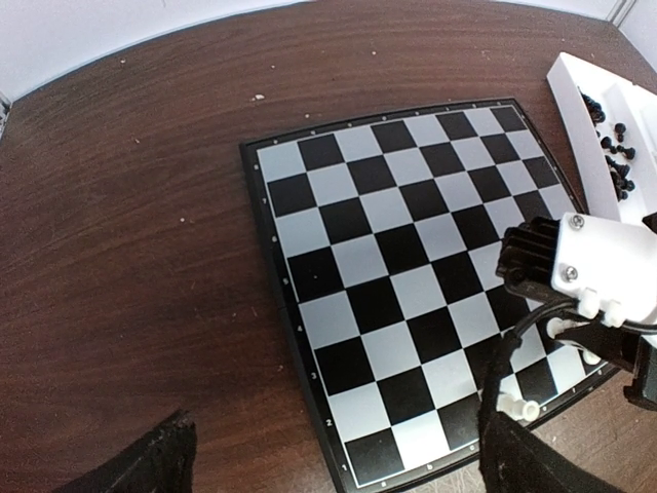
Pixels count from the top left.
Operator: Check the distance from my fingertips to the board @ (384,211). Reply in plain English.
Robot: The board is located 7.2 inches from the end effector's fingertips.
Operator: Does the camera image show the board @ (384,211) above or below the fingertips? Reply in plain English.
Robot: The board @ (384,211) appears above the fingertips in the camera image.
